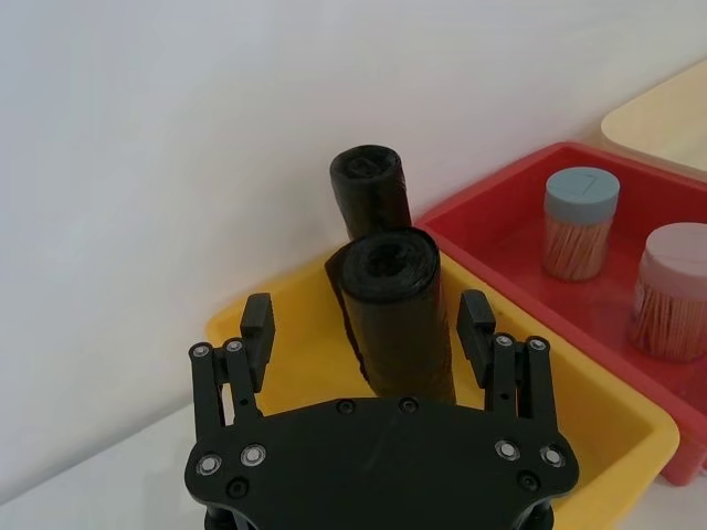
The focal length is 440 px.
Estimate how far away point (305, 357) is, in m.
0.36
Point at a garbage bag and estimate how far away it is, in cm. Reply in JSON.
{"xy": [389, 316], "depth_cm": 17.5}
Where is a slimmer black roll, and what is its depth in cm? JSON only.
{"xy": [371, 191], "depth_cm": 25.1}
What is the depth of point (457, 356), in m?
0.32
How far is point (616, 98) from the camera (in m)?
0.44
